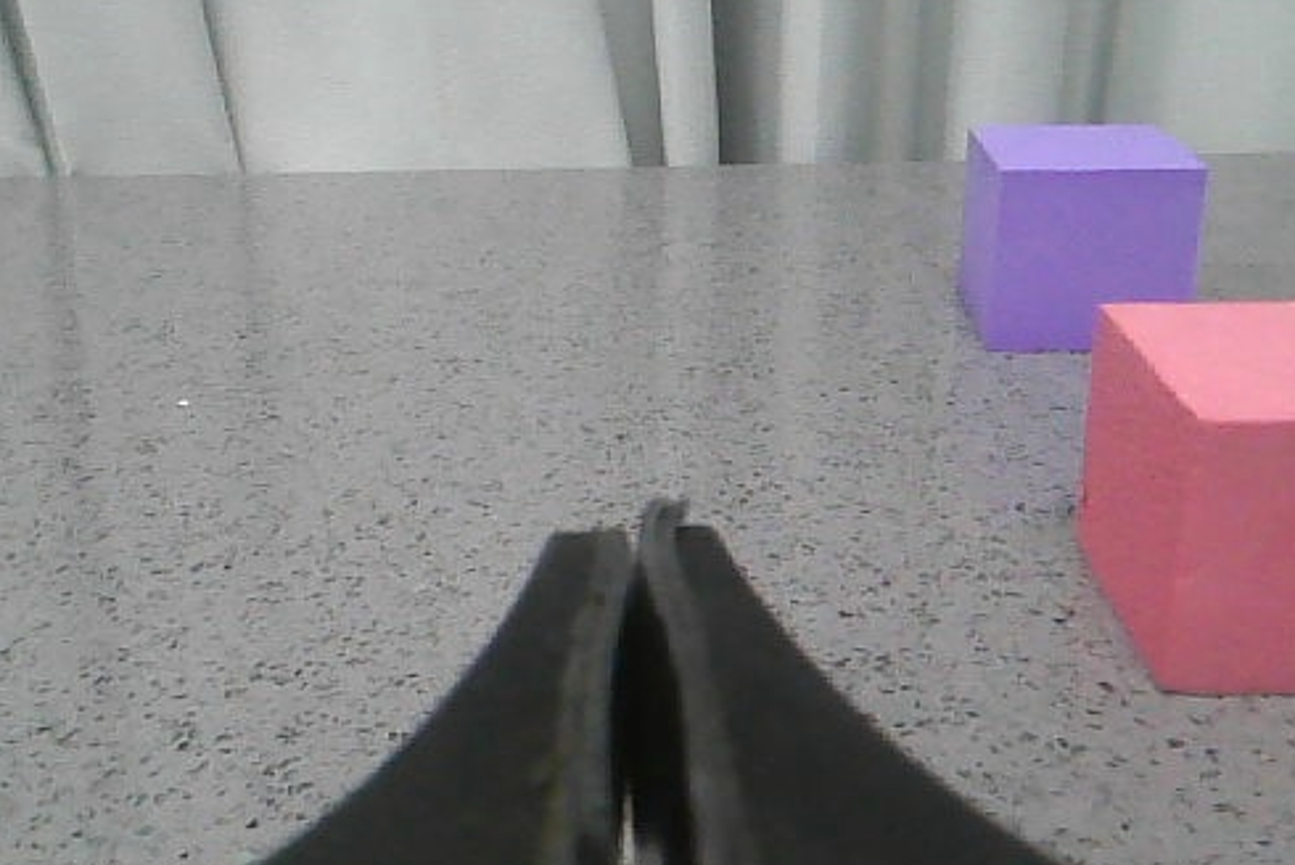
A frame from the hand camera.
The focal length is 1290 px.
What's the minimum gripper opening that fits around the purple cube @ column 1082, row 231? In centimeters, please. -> 7.4
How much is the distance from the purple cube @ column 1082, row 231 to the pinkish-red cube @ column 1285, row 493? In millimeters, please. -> 173
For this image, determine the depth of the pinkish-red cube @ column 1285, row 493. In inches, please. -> 9.3
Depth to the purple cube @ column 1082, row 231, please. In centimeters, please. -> 39.9
